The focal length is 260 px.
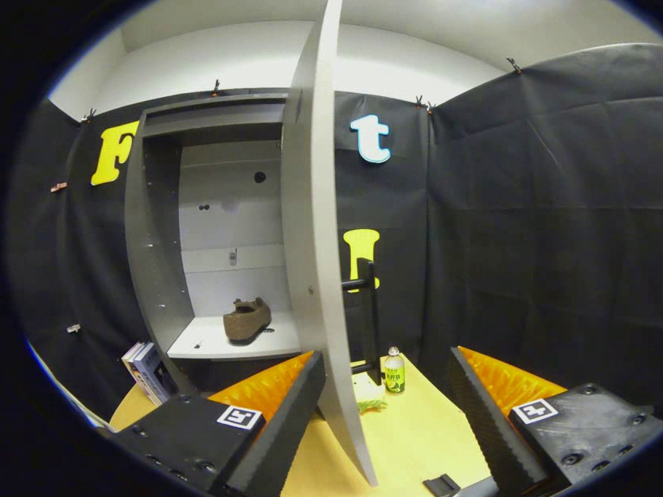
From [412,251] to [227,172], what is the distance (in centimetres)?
89.7

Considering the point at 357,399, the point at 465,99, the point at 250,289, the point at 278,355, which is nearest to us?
the point at 278,355

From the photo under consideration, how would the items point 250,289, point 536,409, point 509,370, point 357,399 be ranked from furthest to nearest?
point 250,289, point 357,399, point 509,370, point 536,409

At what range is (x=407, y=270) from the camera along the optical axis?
1.199 m

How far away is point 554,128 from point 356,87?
0.967m

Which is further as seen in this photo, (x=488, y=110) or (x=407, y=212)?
(x=407, y=212)

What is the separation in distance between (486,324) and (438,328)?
0.294 meters

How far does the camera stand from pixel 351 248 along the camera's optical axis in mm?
1132

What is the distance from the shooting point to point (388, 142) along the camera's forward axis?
113.1 centimetres

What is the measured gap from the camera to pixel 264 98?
47.1cm

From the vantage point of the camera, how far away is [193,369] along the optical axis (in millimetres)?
586

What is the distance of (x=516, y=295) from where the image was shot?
77.2 centimetres

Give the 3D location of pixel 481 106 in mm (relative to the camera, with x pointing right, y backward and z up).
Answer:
(609, -832, 722)

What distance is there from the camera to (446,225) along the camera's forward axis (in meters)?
1.110

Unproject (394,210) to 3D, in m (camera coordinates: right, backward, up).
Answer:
(0.285, -1.160, 0.202)

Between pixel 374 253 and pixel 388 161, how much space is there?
19.71 inches

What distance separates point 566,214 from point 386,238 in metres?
0.768

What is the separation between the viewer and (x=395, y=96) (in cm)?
113.5

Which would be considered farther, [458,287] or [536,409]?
[458,287]

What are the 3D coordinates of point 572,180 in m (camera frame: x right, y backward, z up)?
(0.738, -0.528, 0.250)

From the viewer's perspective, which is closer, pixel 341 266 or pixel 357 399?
pixel 357 399

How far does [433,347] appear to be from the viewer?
1.196 metres

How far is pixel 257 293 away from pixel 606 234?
43.02 inches
